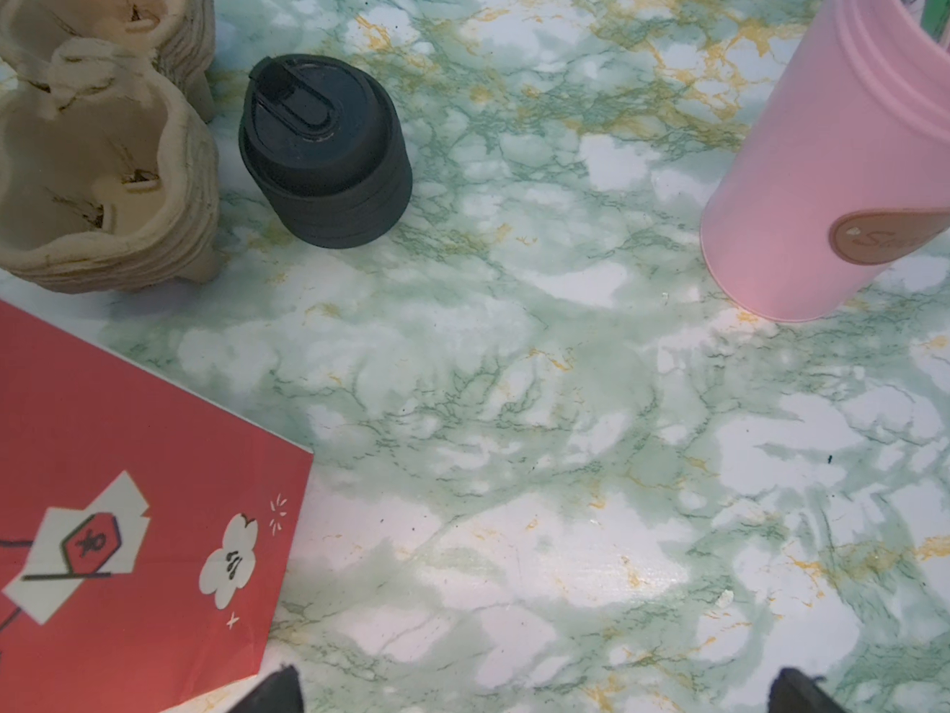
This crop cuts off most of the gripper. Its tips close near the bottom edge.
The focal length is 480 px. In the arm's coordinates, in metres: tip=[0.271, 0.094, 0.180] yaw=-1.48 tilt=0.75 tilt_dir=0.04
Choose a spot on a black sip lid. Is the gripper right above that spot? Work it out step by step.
Black sip lid: at (322, 145)
Spot straight below the gripper: (512, 615)
Error right in the image ≈ -0.104 m
Error up in the image ≈ 0.225 m
Image right, in the arm's axes = (cos(yaw), sin(yaw)) = (cos(-1.48), sin(-1.48)) = (0.091, -0.996)
Image up, in the arm's axes = (-sin(yaw), cos(yaw)) = (0.996, 0.091)
Move = error right × image right + error up × image up = -0.104 × (0.091, -0.996) + 0.225 × (0.996, 0.091) = (0.215, 0.124) m
Target = tip + move = (0.271, 0.094) + (0.215, 0.124) = (0.486, 0.218) m
Distance to move = √(0.215² + 0.124²) = 0.248 m
Lined up (within 0.02 m)? 0.248 ≥ 0.02, so no
